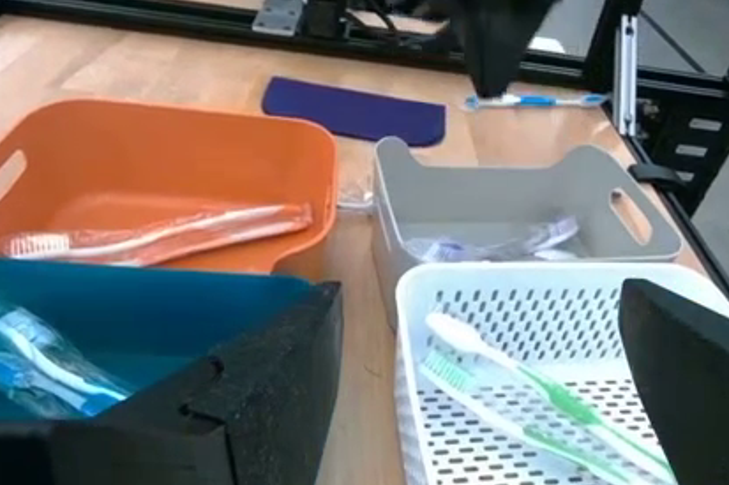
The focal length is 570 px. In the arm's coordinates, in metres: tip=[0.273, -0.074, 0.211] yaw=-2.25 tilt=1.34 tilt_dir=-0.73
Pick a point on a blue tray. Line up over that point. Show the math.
Blue tray: at (145, 318)
Where the gripper would land: below the picture
Offset right in the picture ~ -0.132 m
Offset up in the picture ~ 0.141 m
Picture right, in the arm's axes = (cos(yaw), sin(yaw)) = (cos(-2.25), sin(-2.25)) = (-0.628, -0.778)
Picture up, in the arm's axes = (-sin(yaw), cos(yaw)) = (0.778, -0.628)
Move = offset right * picture right + offset up * picture up = -0.132 * (-0.628, -0.778) + 0.141 * (0.778, -0.628) = (0.193, 0.014) m
New position = tip + move = (0.273, -0.074) + (0.193, 0.014) = (0.466, -0.060) m
Distance to move = sqrt(0.193**2 + 0.014**2) = 0.194 m
Lined up to begin with (within 0.02 m)? 0.194 >= 0.02, so no
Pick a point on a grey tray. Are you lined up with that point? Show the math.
Grey tray: at (475, 205)
Where the gripper would land: below the picture
Offset right in the picture ~ 0.064 m
Offset up in the picture ~ 0.309 m
Picture right, in the arm's axes = (cos(yaw), sin(yaw)) = (cos(-2.25), sin(-2.25)) = (-0.628, -0.778)
Picture up, in the arm's axes = (-sin(yaw), cos(yaw)) = (0.778, -0.628)
Move = offset right * picture right + offset up * picture up = 0.064 * (-0.628, -0.778) + 0.309 * (0.778, -0.628) = (0.200, -0.244) m
New position = tip + move = (0.273, -0.074) + (0.200, -0.244) = (0.473, -0.318) m
Distance to move = sqrt(0.200**2 + (-0.244)**2) = 0.315 m
Lined up (within 0.02 m)? 0.315 >= 0.02, so no
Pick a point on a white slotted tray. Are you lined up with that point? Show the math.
White slotted tray: at (537, 305)
Where the gripper would land: below the picture
Offset right in the picture ~ 0.080 m
Offset up in the picture ~ 0.156 m
Picture right, in the arm's axes = (cos(yaw), sin(yaw)) = (cos(-2.25), sin(-2.25)) = (-0.628, -0.778)
Picture up, in the arm's axes = (-sin(yaw), cos(yaw)) = (0.778, -0.628)
Move = offset right * picture right + offset up * picture up = 0.080 * (-0.628, -0.778) + 0.156 * (0.778, -0.628) = (0.071, -0.160) m
New position = tip + move = (0.273, -0.074) + (0.071, -0.160) = (0.344, -0.234) m
Distance to move = sqrt(0.071**2 + (-0.160)**2) = 0.175 m
Lined up (within 0.02 m)? 0.175 >= 0.02, so no
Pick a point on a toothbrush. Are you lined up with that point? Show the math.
Toothbrush: at (450, 328)
Where the gripper would land: below the picture
Offset right in the picture ~ 0.031 m
Offset up in the picture ~ 0.135 m
Picture right, in the arm's axes = (cos(yaw), sin(yaw)) = (cos(-2.25), sin(-2.25)) = (-0.628, -0.778)
Picture up, in the arm's axes = (-sin(yaw), cos(yaw)) = (0.778, -0.628)
Move = offset right * picture right + offset up * picture up = 0.031 * (-0.628, -0.778) + 0.135 * (0.778, -0.628) = (0.086, -0.109) m
New position = tip + move = (0.273, -0.074) + (0.086, -0.109) = (0.359, -0.183) m
Distance to move = sqrt(0.086**2 + (-0.109)**2) = 0.139 m
Lined up (within 0.02 m)? 0.139 >= 0.02, so no
